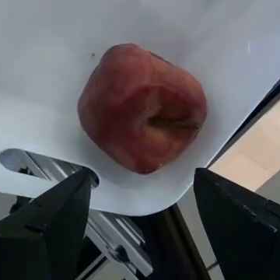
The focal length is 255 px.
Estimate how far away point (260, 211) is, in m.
0.069
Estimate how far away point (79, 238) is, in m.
0.087
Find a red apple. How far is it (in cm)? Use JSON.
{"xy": [142, 107], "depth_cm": 12.0}
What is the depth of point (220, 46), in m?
0.151
